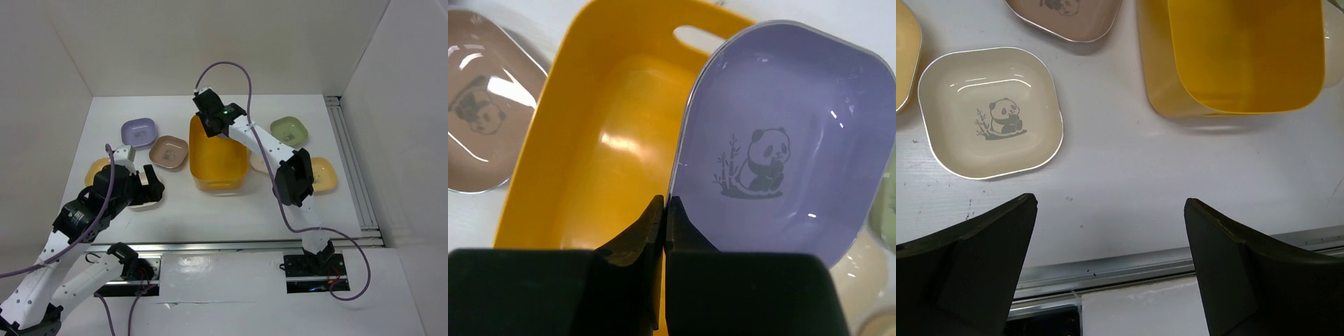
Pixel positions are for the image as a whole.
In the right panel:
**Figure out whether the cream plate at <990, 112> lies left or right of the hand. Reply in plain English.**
The side of the gripper that the cream plate at <990, 112> is on is the left.

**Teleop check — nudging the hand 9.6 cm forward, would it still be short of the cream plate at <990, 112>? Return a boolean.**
true

